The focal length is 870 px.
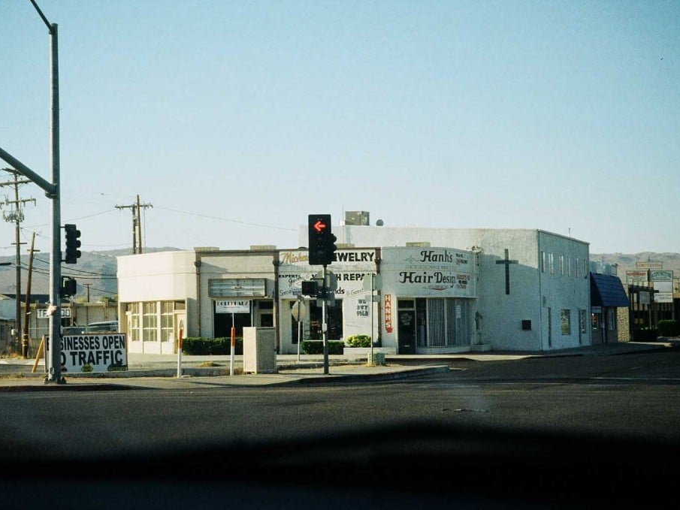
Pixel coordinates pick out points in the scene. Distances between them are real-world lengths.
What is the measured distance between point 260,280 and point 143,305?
7.28 meters

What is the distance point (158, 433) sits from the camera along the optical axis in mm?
10921

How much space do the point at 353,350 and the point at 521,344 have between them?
11.0 m

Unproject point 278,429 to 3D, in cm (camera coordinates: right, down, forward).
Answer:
(-80, 226, 1122)

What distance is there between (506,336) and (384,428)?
3592 centimetres

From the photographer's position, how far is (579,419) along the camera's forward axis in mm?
12087

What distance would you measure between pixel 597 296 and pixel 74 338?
41399 millimetres

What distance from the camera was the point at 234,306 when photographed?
3918 centimetres

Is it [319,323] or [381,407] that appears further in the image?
[319,323]

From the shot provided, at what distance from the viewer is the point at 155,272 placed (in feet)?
142

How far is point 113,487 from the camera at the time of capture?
764cm

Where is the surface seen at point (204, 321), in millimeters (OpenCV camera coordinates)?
(-6460, 3159, 41391)

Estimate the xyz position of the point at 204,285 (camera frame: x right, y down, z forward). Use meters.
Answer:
(-6.53, 1.44, 41.61)

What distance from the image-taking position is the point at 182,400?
16041 mm

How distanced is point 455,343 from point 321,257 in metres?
18.6

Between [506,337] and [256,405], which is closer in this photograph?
[256,405]

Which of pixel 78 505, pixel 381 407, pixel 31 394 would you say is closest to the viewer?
pixel 78 505

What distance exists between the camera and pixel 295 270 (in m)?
41.2

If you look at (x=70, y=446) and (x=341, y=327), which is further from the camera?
(x=341, y=327)

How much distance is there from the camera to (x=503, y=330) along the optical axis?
4600 centimetres

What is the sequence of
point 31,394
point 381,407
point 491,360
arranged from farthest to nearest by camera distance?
1. point 491,360
2. point 31,394
3. point 381,407

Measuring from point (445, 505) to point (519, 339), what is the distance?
3998 centimetres

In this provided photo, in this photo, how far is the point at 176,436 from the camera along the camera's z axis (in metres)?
10.6
